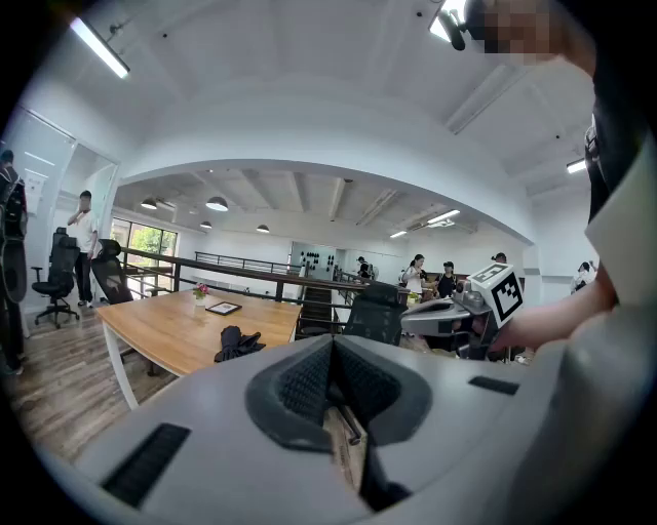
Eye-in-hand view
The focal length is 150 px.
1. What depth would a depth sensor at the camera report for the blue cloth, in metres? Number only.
Not in frame
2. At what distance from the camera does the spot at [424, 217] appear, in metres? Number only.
4.49
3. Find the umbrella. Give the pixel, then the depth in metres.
[236, 342], 0.47 m
